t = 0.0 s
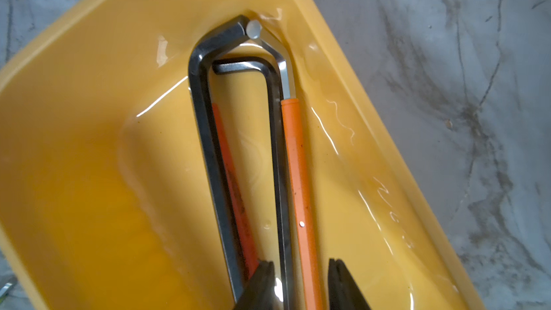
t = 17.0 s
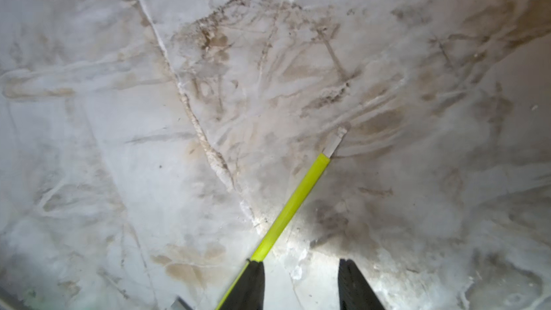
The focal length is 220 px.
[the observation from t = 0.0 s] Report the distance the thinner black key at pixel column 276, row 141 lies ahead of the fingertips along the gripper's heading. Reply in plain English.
6 centimeters or so.

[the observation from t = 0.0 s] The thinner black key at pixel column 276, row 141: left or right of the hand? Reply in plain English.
Left, no doubt.

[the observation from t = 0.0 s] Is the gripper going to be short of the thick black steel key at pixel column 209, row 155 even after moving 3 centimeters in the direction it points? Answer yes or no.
Yes

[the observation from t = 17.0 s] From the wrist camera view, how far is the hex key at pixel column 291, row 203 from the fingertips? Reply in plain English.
The gap is 4 centimeters.

